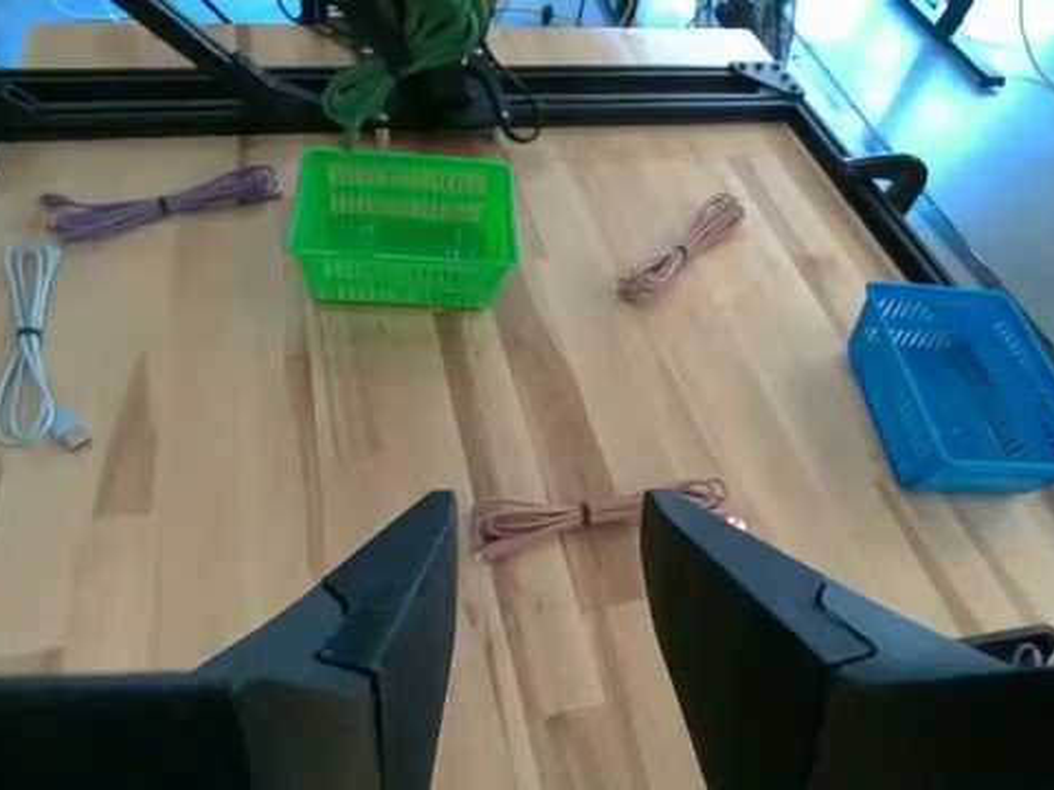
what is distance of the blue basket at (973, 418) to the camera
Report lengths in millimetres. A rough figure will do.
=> 513
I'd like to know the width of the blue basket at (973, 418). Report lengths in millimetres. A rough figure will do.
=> 128
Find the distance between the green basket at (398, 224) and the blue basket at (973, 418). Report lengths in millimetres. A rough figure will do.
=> 452
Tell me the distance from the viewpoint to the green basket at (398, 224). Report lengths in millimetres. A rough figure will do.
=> 562
